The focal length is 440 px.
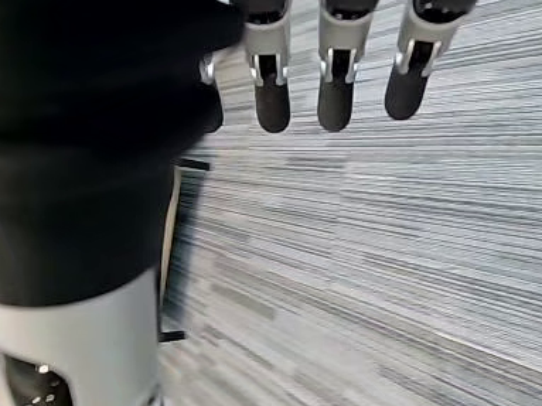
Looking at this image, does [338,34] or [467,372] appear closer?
[338,34]

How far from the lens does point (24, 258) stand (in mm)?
58

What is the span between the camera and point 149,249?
0.07m

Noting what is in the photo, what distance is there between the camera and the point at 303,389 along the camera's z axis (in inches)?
35.57

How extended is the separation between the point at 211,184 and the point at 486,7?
0.78m

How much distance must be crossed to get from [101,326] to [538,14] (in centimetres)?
75.7

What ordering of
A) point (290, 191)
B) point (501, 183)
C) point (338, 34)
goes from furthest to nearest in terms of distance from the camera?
1. point (290, 191)
2. point (501, 183)
3. point (338, 34)

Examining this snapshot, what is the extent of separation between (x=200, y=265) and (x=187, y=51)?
1.23 m

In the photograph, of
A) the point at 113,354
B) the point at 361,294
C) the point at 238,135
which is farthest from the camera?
the point at 238,135

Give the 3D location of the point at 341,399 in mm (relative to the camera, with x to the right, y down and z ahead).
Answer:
(133, 367, 827)

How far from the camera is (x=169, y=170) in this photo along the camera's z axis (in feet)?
0.22

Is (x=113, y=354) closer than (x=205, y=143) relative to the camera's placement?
Yes

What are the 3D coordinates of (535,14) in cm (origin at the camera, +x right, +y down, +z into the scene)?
(37.3, -26.5, 64.8)

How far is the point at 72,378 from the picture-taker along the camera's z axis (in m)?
0.07

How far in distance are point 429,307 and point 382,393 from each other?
0.18 m

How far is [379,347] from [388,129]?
38.9 centimetres

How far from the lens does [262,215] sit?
3.495 ft

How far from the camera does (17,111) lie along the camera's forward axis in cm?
5.0

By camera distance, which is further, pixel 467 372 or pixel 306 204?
pixel 306 204

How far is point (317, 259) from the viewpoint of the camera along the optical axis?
2.994ft

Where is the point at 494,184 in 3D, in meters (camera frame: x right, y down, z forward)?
(0.327, -0.027, 0.666)

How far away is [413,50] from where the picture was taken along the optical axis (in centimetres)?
14.2

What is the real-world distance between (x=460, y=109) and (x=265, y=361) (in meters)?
0.66
